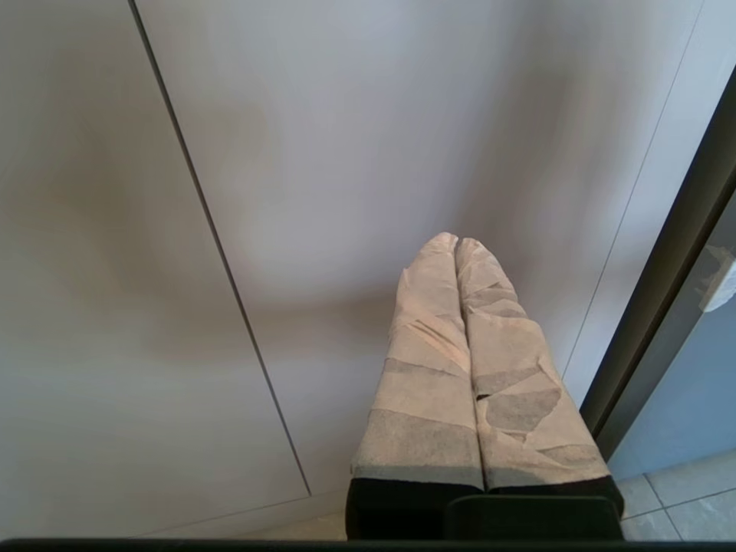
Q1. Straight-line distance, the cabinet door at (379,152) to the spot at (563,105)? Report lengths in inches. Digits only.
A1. 6.9

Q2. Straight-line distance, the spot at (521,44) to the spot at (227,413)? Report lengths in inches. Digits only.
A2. 22.3

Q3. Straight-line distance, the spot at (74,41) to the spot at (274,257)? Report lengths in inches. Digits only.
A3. 9.4

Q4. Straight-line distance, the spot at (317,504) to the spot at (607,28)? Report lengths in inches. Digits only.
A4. 36.0

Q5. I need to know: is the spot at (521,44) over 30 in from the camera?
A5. No

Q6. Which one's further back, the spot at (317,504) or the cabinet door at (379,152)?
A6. spot at (317,504)

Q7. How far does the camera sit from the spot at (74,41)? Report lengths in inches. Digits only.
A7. 14.0

